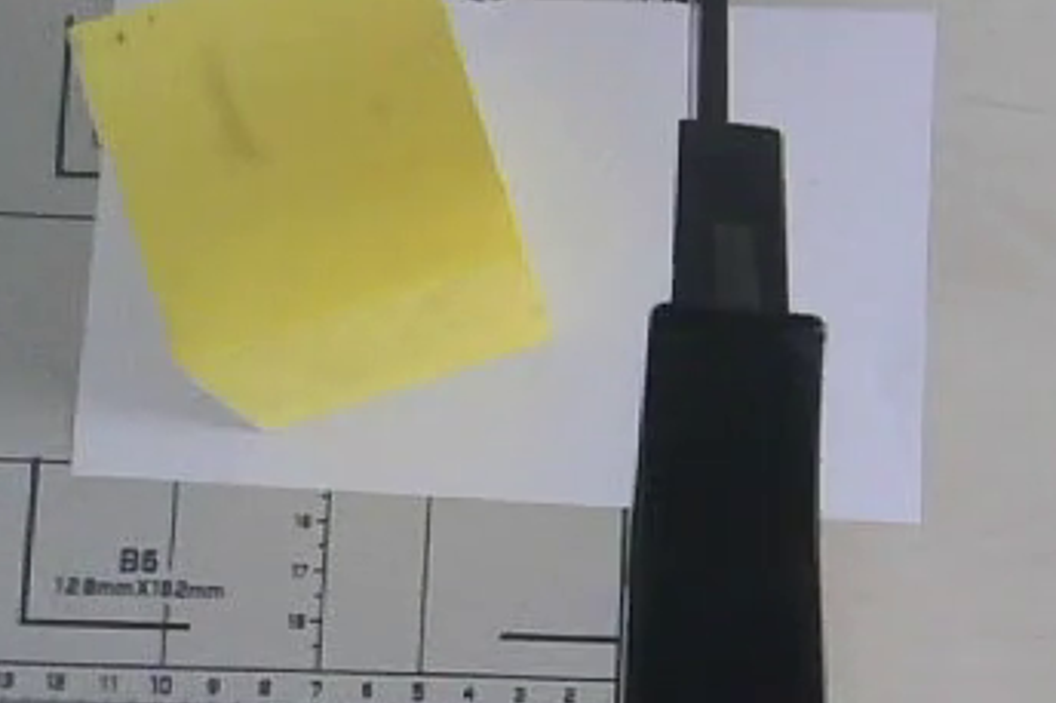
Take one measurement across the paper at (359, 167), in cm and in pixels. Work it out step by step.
Actual size ≈ 5.8 cm
Opposite edges: (137, 241), (484, 126)
Size in the image = √((484 - 137)² + (241 - 126)²) = 366 px
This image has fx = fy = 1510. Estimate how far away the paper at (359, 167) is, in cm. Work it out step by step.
Distance = focal length × actual size / size in the image = 1510 × 5.8 / 366 = 23.9 cm
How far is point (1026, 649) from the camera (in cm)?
33.5
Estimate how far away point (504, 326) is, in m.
0.284
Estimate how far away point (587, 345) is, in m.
0.304
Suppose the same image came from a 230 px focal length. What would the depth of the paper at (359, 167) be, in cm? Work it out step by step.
Distance = focal length × actual size / size in the image = 230 × 5.8 / 366 = 3.6 cm
